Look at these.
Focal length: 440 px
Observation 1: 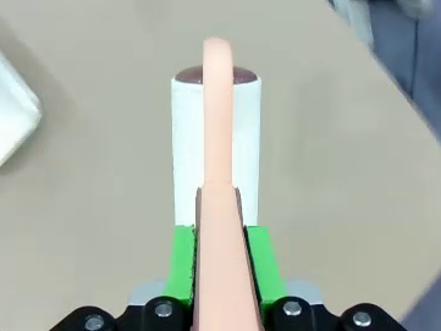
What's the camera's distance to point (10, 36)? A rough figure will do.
48 cm

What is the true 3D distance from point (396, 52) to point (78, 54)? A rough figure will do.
130 cm

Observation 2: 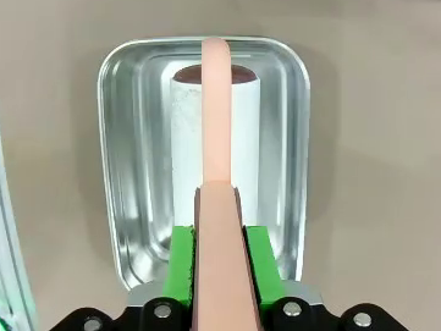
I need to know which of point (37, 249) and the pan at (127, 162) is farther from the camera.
point (37, 249)

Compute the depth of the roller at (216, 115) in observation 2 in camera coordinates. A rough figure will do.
16 cm

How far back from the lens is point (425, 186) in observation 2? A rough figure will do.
31 cm

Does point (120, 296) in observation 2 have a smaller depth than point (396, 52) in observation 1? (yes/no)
yes

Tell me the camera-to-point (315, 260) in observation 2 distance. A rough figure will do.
34 cm

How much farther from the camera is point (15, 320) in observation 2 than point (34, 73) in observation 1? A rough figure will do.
11 cm

